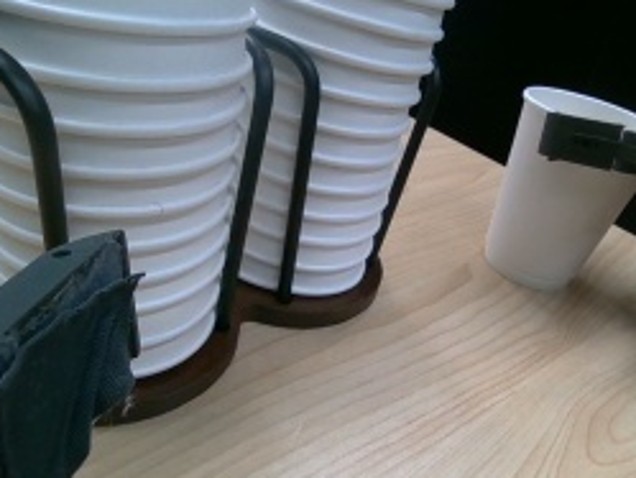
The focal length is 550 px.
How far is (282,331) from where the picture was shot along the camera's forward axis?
267 mm

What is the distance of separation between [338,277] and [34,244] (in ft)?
0.468

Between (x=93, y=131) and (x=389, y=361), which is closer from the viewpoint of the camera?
(x=93, y=131)

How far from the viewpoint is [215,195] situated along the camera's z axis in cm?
19.0

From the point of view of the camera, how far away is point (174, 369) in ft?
0.706

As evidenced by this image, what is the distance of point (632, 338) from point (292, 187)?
232mm

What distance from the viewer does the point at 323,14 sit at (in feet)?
0.677

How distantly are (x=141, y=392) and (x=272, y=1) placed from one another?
0.156m

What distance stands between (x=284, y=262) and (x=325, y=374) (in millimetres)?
54

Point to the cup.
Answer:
[550,195]

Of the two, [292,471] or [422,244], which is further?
[422,244]

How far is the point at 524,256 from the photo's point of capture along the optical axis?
33.9cm

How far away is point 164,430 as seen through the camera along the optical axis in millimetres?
206

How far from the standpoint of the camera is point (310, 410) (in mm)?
227

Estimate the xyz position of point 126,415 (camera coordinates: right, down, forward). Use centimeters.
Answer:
(-6.9, 6.4, 20.1)

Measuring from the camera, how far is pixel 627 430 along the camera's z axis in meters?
0.254

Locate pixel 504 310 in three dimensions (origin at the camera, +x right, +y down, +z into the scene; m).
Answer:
(0.110, 0.042, 0.320)

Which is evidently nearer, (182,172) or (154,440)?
(182,172)
